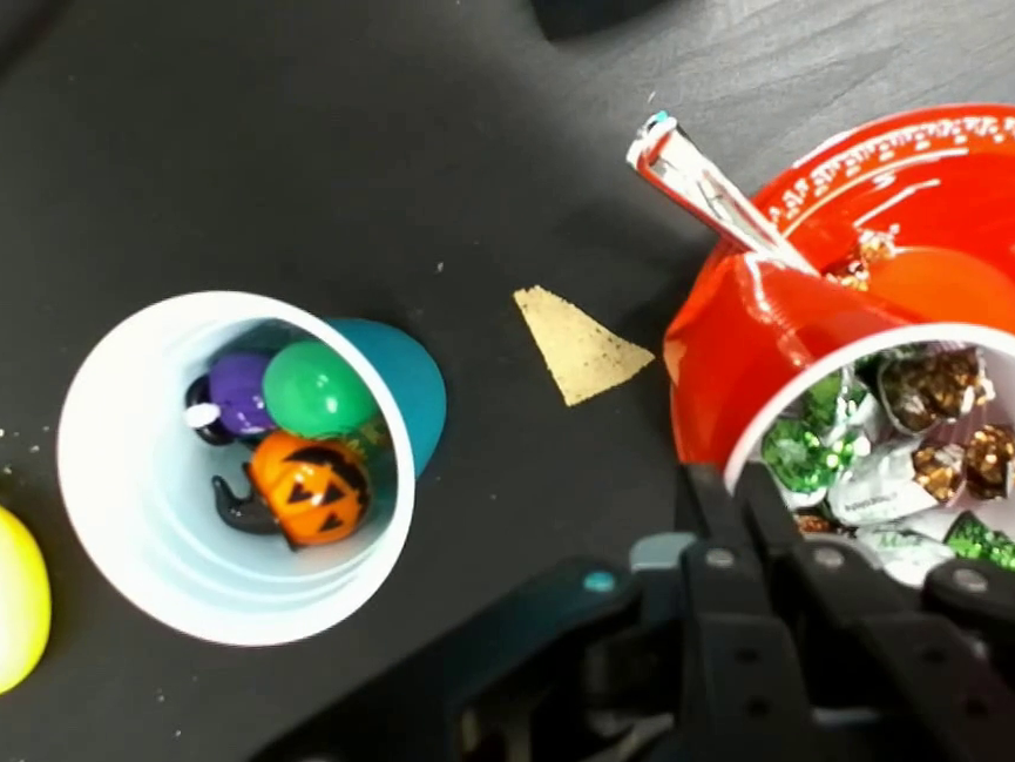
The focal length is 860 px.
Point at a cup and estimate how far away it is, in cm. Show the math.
Location: (245, 591)
Endpoints: (59, 427), (412, 509)
Size in the image = √((412 − 59)² + (509 − 427)²) = 362 px
Real size ≈ 9.9 cm
Distance = focal length × real size / size in the image = 860 × 9.9 / 362 = 23.5 cm
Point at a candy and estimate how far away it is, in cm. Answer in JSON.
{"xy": [902, 483], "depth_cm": 18.7}
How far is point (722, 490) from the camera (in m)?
0.155
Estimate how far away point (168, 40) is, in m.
0.326
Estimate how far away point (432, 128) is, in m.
0.326
